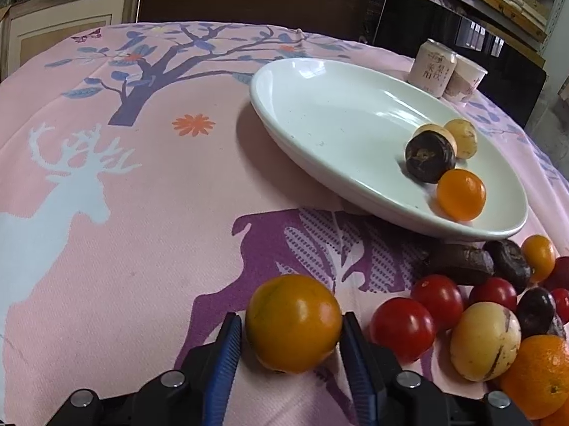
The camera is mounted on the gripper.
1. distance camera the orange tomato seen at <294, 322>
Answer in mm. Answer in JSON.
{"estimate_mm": 103}
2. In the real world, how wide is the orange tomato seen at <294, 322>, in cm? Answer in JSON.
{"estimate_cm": 3.5}
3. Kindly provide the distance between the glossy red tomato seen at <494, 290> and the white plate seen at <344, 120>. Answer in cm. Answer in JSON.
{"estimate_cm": 19.1}
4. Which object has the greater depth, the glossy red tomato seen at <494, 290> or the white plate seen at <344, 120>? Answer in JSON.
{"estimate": "white plate"}
